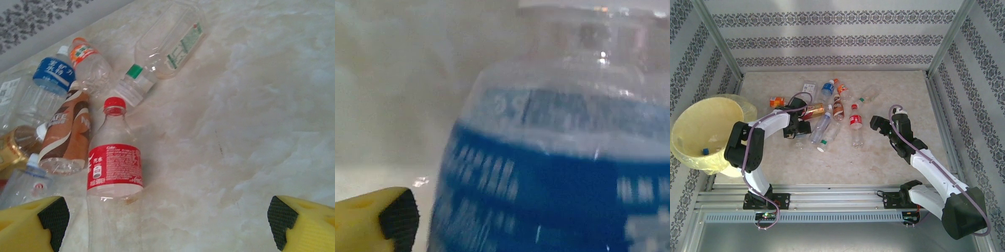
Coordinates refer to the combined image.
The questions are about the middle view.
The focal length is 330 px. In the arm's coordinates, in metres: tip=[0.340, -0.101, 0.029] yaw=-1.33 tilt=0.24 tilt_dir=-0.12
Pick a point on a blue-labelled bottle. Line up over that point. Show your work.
Blue-labelled bottle: at (588, 200)
Where the gripper would land: (546, 177)
Offset right in the image ≈ 0.004 m
Offset up in the image ≈ 0.024 m (as if seen from straight overhead; perspective puts the point's pixel below the landing spot)
Image right, in the arm's axes = (cos(yaw), sin(yaw)) = (cos(-1.33), sin(-1.33)) = (0.238, -0.971)
Image up, in the arm's axes = (-sin(yaw), cos(yaw)) = (0.971, 0.238)
Move = offset right × image right + offset up × image up = 0.004 × (0.238, -0.971) + 0.024 × (0.971, 0.238) = (0.024, 0.002) m
Goal = tip + move = (0.340, -0.101) + (0.024, 0.002) = (0.364, -0.099) m
Distance to move = √(0.024² + 0.002²) = 0.024 m
Already lined up (within 0.02 m)? 0.024 ≥ 0.02, so no
